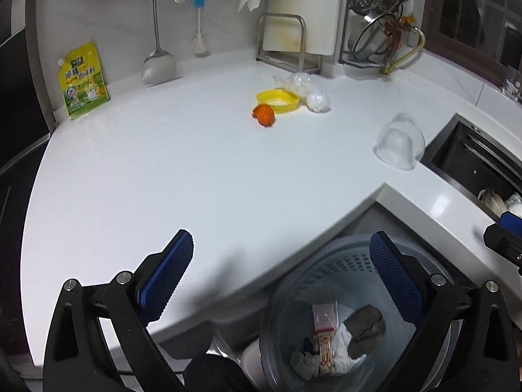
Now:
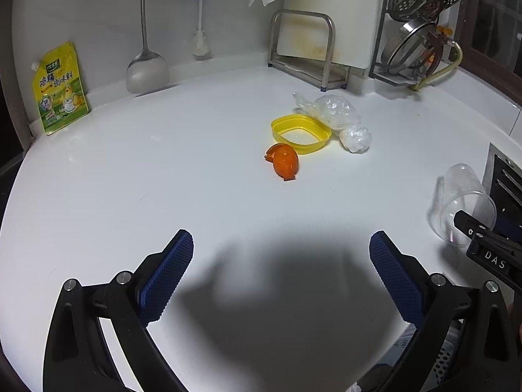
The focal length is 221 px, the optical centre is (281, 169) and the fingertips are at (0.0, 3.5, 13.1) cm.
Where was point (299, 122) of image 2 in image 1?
[277, 95]
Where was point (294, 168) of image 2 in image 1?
[272, 120]
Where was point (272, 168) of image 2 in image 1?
[255, 120]
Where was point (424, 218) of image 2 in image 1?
[371, 151]
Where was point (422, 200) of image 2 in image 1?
[370, 140]
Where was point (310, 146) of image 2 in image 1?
[283, 107]
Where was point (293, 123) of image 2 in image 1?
[273, 96]
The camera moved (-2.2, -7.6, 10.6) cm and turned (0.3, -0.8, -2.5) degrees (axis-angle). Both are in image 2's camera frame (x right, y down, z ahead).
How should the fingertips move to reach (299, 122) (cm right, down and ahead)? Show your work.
Same point in image 1: (277, 95)
Lens distortion: too large to triangulate
Depth by eye ≈ 31.5 cm
Right of the camera ≈ 2.5 cm
Down from the camera ≈ -6.9 cm
From the fingertips = (right, down, depth) - fingertips = (2.5, -6.9, 31.5) - (0.0, 3.5, 13.1) = (2.5, -10.4, 18.4) cm
Is that point where the fingertips would close? no
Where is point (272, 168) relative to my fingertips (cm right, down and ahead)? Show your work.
Same point in image 1: (255, 120)
Lens distortion: small
Corrected for the turn = (255, 120) rotated by (-0.3, 0.8, 2.5) degrees = (260, 120)
Parallax in y = 120 - 168 = -48 px
Pixels from centre = 120 - 169 = -49 px
Depth = (focal length * move down - pixels from centre * move ahead) / parallax = (221 * (-7.6) - (-49) * 10.6) / (-48) = (-1679.6 - (-519.4)) / (-48) = -1160.2 / (-48) = 24.2 cm
Right of the camera = (x - centre x) * depth / focal length = (272 - 281) * 24.2 / 221 = -1.0 cm
Down from the camera = (y - centre y) * depth / focal length = (168 - 169) * 24.2 / 221 = -0.1 cm
From the fingertips = (right, down, depth) - fingertips = (-1.0, -0.1, 24.2) - (0.0, 3.5, 13.1) = (-1.0, -3.6, 11.1) cm
Is that point where the fingertips would close? no
